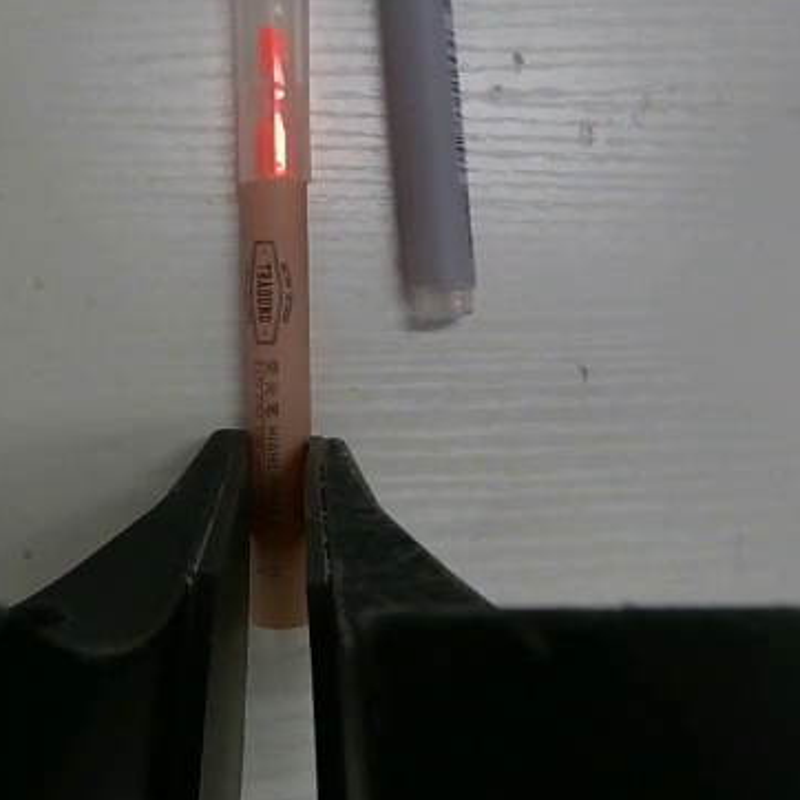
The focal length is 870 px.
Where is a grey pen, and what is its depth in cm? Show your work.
Position in the image: (429, 259)
Opposite edges: (384, 72), (457, 66)
Span in pixels = √((457 - 384)² + (72 - 66)²) = 73 px
Physical span ≈ 1.2 cm
Distance from the camera = focal length × physical span / span in pixels = 870 × 1.2 / 73 = 14.3 cm
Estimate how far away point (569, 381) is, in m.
0.16
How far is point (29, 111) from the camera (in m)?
0.15
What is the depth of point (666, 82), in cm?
15.9
